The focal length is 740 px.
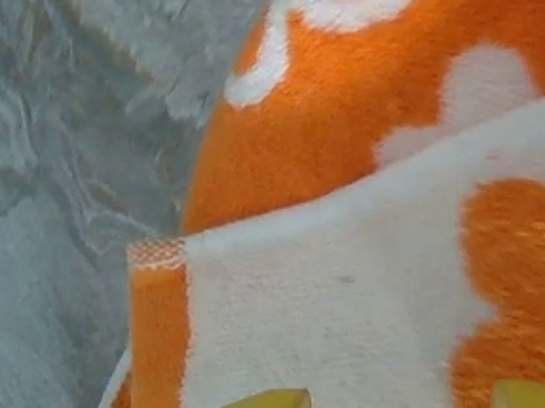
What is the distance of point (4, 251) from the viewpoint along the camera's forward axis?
23.6cm

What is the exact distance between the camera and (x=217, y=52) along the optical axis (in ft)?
0.612

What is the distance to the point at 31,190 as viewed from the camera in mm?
227

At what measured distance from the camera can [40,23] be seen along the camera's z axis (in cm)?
21.9

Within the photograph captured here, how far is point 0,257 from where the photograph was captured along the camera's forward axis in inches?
9.33

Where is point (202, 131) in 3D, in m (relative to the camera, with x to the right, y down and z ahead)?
(-0.017, -0.018, 0.191)

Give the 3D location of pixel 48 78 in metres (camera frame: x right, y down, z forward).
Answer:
(-0.062, -0.036, 0.219)

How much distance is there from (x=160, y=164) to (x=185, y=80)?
23 mm

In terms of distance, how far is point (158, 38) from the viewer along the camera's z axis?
0.644 ft

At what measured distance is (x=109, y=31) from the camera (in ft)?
0.673

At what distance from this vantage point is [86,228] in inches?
8.54

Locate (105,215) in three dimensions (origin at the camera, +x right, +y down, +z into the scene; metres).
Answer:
(-0.045, 0.003, 0.212)

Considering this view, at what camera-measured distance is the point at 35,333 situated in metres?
0.232
